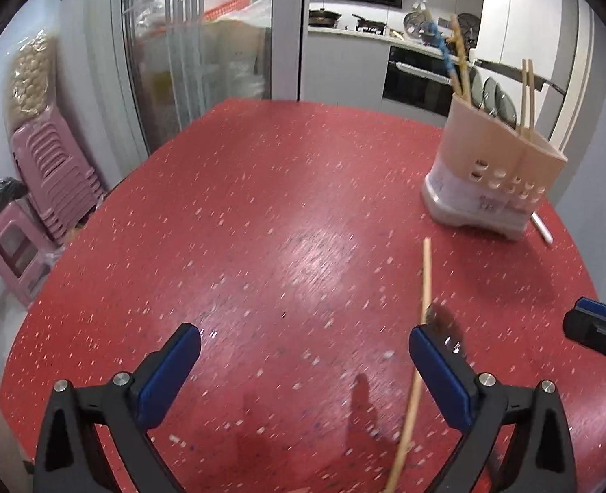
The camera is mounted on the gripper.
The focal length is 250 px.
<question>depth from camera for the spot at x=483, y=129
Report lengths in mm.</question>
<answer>162</answer>
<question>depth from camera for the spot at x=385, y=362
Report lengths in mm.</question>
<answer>153</answer>
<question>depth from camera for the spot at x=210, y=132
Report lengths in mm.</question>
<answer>393</answer>
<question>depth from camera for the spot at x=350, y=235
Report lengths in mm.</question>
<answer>231</answer>
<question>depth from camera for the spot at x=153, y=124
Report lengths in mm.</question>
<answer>776</answer>
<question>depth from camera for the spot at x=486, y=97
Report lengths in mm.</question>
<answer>186</answer>
